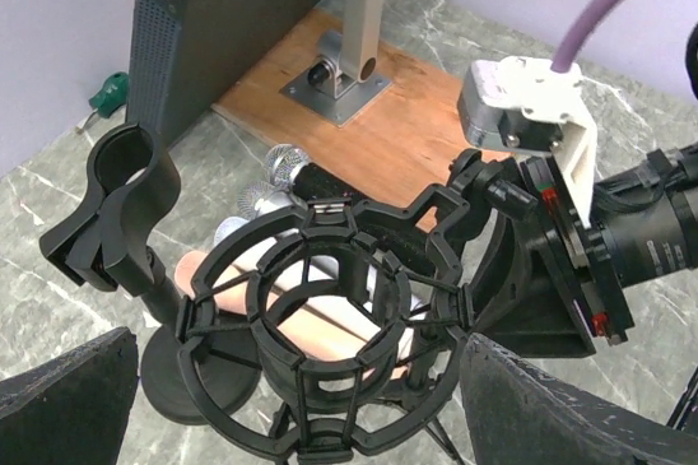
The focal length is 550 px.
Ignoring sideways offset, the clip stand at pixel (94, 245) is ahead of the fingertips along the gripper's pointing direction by 11.8 cm.
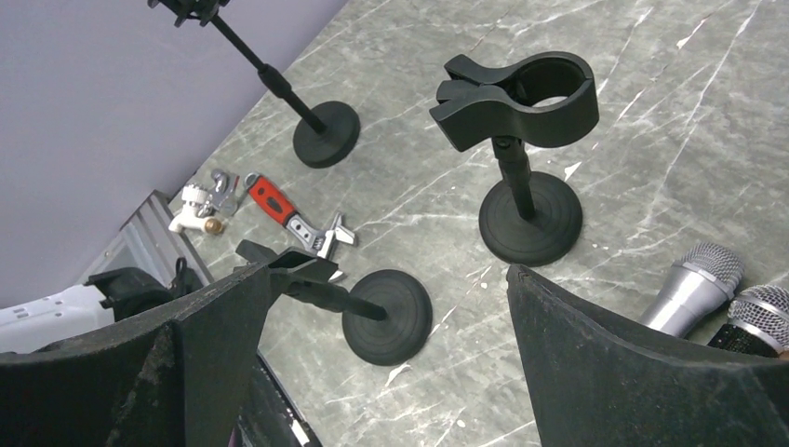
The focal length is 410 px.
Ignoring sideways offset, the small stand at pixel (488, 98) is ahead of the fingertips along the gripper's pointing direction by 13.3 cm.
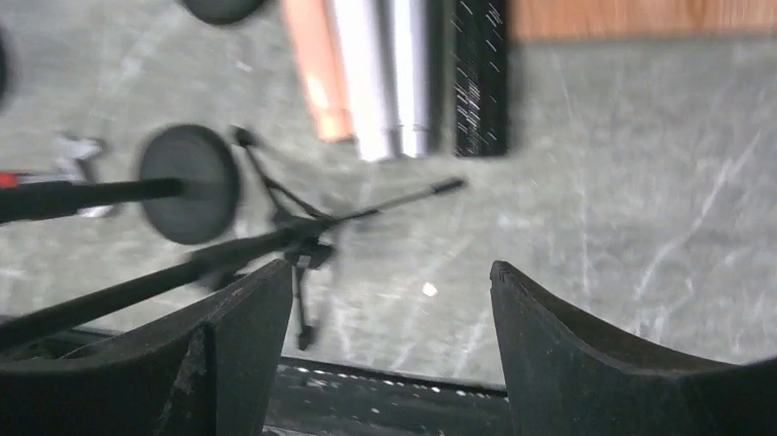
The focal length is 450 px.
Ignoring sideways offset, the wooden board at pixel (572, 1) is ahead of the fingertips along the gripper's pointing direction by 21.3 cm.
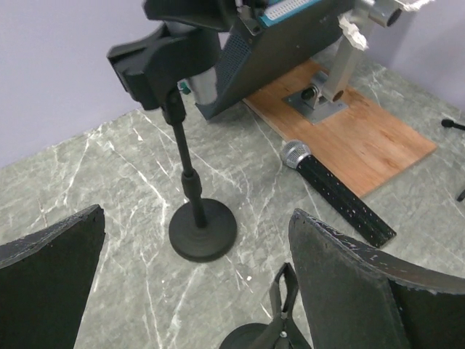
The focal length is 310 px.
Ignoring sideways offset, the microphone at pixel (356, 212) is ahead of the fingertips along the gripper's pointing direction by 18.5 cm.
